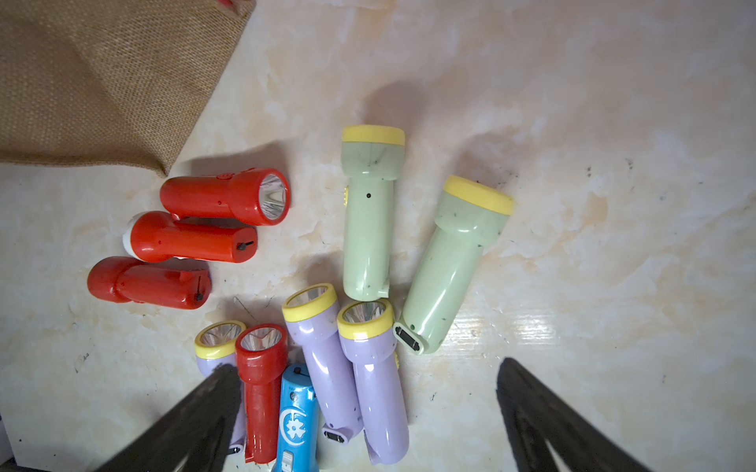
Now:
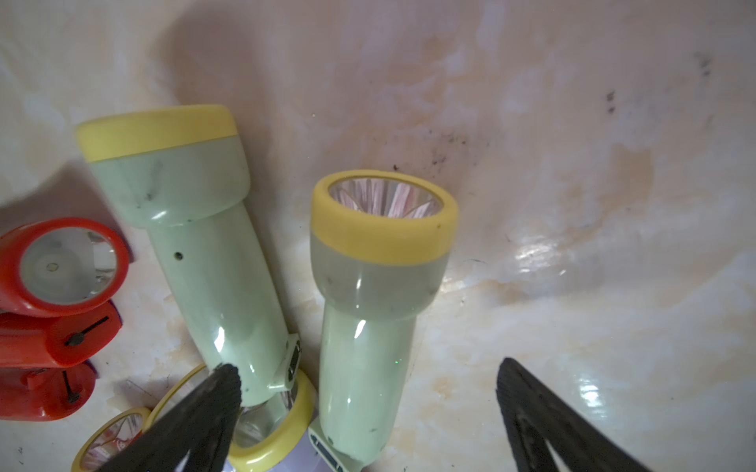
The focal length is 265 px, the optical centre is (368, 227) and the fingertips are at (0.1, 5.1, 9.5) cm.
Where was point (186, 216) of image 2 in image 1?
[382, 176]
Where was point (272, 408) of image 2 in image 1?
[372, 309]
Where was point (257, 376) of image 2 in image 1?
[375, 282]
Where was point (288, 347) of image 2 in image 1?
[388, 275]
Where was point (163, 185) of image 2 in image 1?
[383, 159]
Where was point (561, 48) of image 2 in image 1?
[569, 143]
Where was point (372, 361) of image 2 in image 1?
[461, 269]
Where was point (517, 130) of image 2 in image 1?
[544, 175]
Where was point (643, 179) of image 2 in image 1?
[602, 211]
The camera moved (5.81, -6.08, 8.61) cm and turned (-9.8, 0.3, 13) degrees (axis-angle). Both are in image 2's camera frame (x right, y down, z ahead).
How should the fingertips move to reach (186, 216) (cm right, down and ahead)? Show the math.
Match in image 1: (382, 176)
Lens distortion: small
Without the rotation = (382, 176) rotated by (9.8, -0.3, -13) degrees = (364, 125)
Parallax in x = 364 - 186 = 178 px
Pixels from centre = 364 - 368 = -4 px
Depth = (focal length * move right - pixels from centre * move ahead) / parallax = (265 * 5.81 - (-4) * 8.61) / 178 = (1539.65 - (-34.44)) / 178 = 1574.09 / 178 = 8.8 cm
Right of the camera = (x - centre x) * depth / focal length = (186 - 368) * 8.8 / 265 = -6.0 cm
Down from the camera = (y - centre y) * depth / focal length = (216 - 227) * 8.8 / 265 = -0.4 cm
Offset = (right, down, depth) - fingertips = (-6.0, -0.4, 8.8) - (0.1, 5.1, 9.5) = (-6.1, -5.5, -0.7) cm
If I closed now, would that point be between the fingertips? no
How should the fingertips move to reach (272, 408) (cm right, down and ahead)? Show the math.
Match in image 1: (372, 309)
Lens distortion: small
Without the rotation = (372, 309) rotated by (9.8, -0.3, -13) degrees = (383, 259)
Parallax in y = 259 - 408 = -149 px
Pixels from centre = 259 - 227 = 32 px
Depth = (focal length * move down - pixels from centre * move ahead) / parallax = (265 * (-6.08) - 32 * 8.61) / (-149) = (-1611.2 - 275.52) / (-149) = -1886.72 / (-149) = 12.7 cm
Right of the camera ≈ -4.6 cm
Down from the camera ≈ 8.1 cm
Offset = (right, down, depth) - fingertips = (-4.6, 8.1, 12.7) - (0.1, 5.1, 9.5) = (-4.7, 3.0, 3.2) cm
If I closed now, would that point be between the fingertips? no
